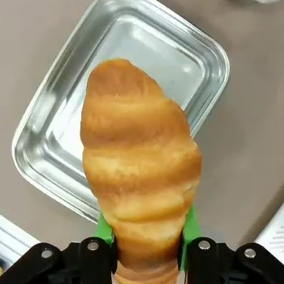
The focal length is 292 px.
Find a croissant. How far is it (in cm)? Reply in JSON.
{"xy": [142, 167], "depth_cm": 10.2}
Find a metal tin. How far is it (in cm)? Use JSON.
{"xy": [45, 142], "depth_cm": 27.6}
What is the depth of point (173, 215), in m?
0.107
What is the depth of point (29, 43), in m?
0.277
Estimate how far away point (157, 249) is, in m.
0.109
